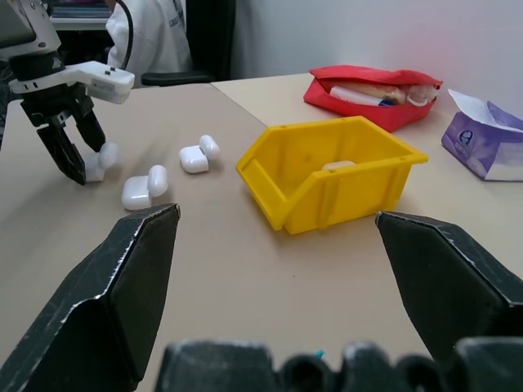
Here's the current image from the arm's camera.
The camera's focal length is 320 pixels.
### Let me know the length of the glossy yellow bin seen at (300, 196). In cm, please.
18.9 cm

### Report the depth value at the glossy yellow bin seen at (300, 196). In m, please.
0.289 m

